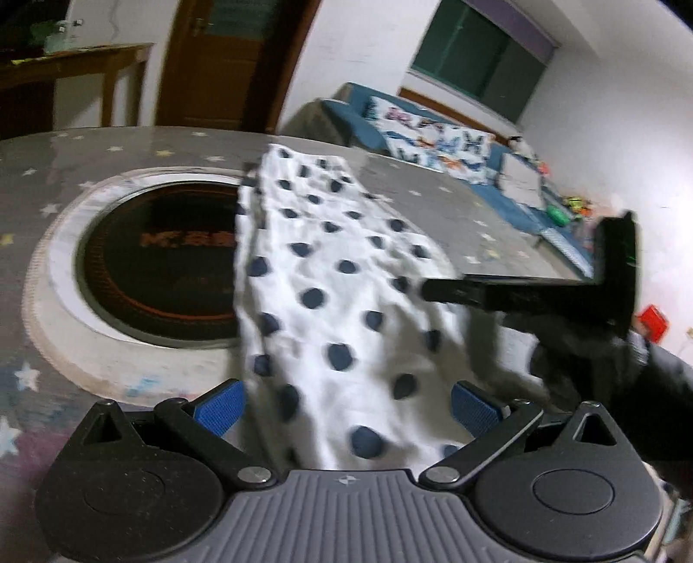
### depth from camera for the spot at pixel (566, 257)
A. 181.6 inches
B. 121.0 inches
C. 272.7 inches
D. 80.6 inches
D.

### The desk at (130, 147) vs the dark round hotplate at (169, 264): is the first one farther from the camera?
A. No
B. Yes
B.

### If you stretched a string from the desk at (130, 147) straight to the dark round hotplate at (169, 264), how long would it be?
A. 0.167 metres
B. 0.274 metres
B.

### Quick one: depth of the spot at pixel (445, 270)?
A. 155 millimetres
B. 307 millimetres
B.

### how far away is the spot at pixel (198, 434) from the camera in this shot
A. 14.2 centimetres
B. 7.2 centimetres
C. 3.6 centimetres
B.

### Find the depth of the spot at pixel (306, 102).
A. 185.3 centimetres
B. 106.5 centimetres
A.

